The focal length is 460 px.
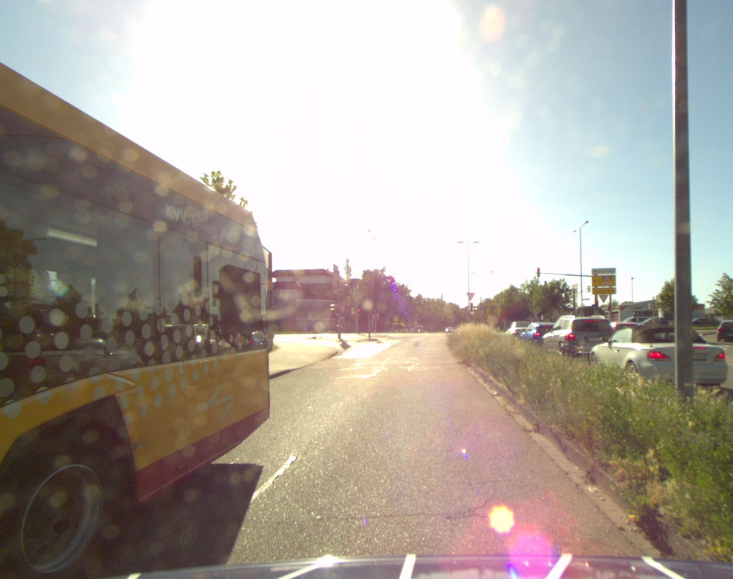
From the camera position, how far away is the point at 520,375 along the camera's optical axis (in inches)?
346

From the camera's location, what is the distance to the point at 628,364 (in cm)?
940

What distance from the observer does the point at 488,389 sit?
10259 mm

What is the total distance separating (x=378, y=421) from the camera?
7735 mm

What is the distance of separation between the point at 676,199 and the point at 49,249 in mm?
6327

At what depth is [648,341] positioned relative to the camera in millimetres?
9250

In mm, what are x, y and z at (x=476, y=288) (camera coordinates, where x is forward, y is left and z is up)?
(39542, -9817, 7)

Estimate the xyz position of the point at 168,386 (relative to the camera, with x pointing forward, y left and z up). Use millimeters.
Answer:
(3894, 1588, -808)

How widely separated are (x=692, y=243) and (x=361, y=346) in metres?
27.6

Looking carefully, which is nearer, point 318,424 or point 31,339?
point 31,339

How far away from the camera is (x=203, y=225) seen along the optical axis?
4835 millimetres

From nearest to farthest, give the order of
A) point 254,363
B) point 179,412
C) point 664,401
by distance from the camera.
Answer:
point 179,412 → point 664,401 → point 254,363

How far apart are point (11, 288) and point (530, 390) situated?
767 inches

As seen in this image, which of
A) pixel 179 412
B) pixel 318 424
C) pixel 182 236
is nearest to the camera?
pixel 179 412

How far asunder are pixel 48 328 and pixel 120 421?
3.00m

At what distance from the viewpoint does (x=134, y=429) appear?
3.46 m

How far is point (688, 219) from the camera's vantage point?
3.92 m

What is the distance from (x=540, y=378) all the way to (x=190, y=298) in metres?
6.05

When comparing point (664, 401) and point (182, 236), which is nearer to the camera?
point (182, 236)

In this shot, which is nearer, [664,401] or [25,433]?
[25,433]

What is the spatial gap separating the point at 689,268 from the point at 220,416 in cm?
467

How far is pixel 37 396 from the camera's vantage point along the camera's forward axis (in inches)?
112

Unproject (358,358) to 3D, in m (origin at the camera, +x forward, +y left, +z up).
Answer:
(21.13, 0.22, -3.24)
